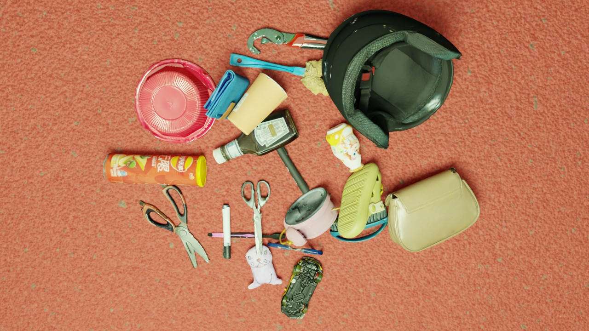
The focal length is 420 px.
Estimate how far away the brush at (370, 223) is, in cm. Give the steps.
Edges: (330, 234), (387, 220)
Real span across the view ≈ 13.7 cm
Span in the image = √((387 - 330)² + (234 - 220)²) = 59 px
Distance from the camera = focal length × real span / span in the image = 420 × 13.7 / 59 = 97.5 cm
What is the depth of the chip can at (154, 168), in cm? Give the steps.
Edges: (103, 168), (206, 171)
Real span across the view ≈ 23.5 cm
Span in the image = √((206 - 103)² + (171 - 168)²) = 103 px
Distance from the camera = focal length × real span / span in the image = 420 × 23.5 / 103 = 95.8 cm
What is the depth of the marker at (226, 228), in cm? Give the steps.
Edges: (226, 204), (227, 259)
Real span across the view ≈ 13.1 cm
Span in the image = √((227 - 226)² + (259 - 204)²) = 55 px
Distance from the camera = focal length × real span / span in the image = 420 × 13.1 / 55 = 100.0 cm
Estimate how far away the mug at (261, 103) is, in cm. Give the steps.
Edges: (276, 81), (238, 129)
Real span across the view ≈ 13.1 cm
Span in the image = √((276 - 238)² + (129 - 81)²) = 61 px
Distance from the camera = focal length × real span / span in the image = 420 × 13.1 / 61 = 90.2 cm
